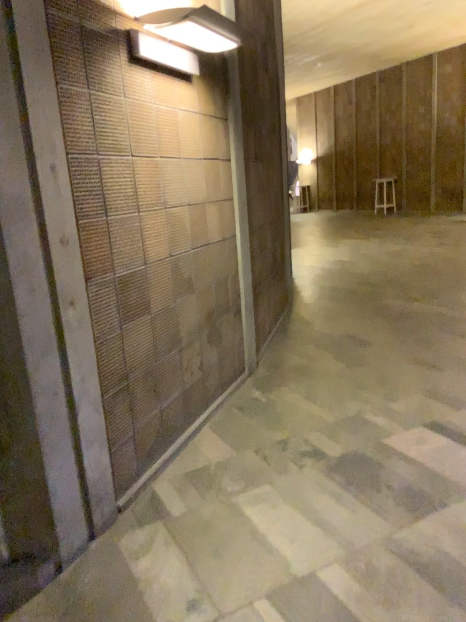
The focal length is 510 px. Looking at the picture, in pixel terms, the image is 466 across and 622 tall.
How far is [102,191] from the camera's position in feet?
7.07

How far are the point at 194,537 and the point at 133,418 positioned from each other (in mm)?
605

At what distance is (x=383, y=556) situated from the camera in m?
1.94

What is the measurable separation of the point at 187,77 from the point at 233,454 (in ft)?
6.89

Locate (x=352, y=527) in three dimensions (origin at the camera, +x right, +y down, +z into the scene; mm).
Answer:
(500, 928, 2117)

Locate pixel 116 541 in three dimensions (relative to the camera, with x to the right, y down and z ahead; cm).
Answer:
(-48, 99, 212)

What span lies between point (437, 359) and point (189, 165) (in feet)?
7.99

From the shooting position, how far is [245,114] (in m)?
4.07

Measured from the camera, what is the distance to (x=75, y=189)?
79.0 inches

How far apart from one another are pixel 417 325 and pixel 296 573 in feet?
11.1

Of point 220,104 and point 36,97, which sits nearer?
point 36,97

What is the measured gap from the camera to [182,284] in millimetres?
2824

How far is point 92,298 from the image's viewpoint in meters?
2.12

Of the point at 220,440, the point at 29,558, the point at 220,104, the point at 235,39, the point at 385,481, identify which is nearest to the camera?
the point at 29,558

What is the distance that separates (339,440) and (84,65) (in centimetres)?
223

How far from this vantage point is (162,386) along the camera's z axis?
2.65 metres

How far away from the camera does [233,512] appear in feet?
7.41

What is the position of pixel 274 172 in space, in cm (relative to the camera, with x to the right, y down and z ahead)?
(41, -128, 493)

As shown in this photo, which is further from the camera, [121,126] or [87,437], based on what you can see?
[121,126]

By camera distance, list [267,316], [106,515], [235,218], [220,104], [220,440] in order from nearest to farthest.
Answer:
[106,515] → [220,440] → [220,104] → [235,218] → [267,316]

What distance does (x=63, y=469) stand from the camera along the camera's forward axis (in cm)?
195

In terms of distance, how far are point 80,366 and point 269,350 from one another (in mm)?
2605

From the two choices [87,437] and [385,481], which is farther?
[385,481]
